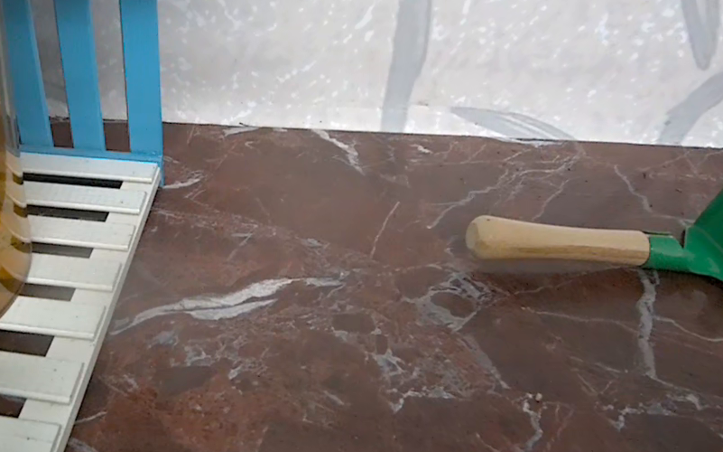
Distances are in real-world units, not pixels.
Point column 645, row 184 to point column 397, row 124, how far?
about 165 millimeters
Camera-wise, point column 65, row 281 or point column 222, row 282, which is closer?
point column 65, row 281
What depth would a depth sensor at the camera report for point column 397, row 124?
about 511 millimeters
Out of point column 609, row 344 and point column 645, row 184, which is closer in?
point column 609, row 344
